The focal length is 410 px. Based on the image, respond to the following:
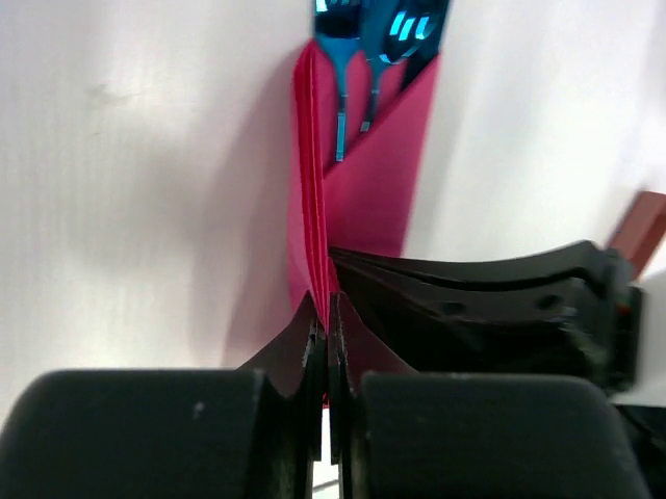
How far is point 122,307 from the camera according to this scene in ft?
0.548

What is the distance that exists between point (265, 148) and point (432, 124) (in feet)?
0.310

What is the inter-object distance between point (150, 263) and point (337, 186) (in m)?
0.089

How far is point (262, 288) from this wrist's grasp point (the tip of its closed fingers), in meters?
0.058

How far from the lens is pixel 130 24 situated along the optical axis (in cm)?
13.7

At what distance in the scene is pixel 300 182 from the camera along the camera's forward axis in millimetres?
181

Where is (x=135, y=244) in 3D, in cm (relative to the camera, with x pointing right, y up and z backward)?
(-7.9, 0.3, -16.2)

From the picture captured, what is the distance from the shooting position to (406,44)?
0.184m

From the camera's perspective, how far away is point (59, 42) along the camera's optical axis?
12.9 centimetres

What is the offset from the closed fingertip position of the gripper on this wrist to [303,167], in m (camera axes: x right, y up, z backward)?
(-0.010, 0.054, -0.024)

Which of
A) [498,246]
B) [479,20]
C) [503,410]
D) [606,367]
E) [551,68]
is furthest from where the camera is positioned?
[498,246]

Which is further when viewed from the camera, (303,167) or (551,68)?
(551,68)

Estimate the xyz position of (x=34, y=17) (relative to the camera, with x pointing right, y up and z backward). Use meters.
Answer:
(-0.092, 0.072, -0.124)

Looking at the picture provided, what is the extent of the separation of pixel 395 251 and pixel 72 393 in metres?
0.204

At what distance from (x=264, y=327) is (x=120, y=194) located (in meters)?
0.093

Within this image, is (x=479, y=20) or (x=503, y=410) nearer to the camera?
(x=503, y=410)

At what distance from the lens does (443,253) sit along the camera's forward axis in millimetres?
257

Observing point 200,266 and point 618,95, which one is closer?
point 200,266

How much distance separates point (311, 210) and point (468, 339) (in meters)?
0.081

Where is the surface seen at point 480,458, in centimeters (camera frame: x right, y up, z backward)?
(1.1, -1.5, -3.0)

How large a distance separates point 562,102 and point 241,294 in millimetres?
239

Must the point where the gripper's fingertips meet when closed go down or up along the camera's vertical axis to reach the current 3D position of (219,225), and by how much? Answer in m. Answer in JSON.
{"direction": "up", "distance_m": 0.030}

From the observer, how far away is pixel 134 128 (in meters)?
0.148

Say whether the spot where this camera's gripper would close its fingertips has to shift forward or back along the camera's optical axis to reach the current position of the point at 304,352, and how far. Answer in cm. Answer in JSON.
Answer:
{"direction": "back", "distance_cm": 6.0}

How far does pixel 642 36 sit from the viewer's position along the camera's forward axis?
288mm

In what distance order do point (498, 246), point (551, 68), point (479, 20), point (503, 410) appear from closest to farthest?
point (503, 410) → point (479, 20) → point (551, 68) → point (498, 246)

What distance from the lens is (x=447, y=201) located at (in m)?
0.243
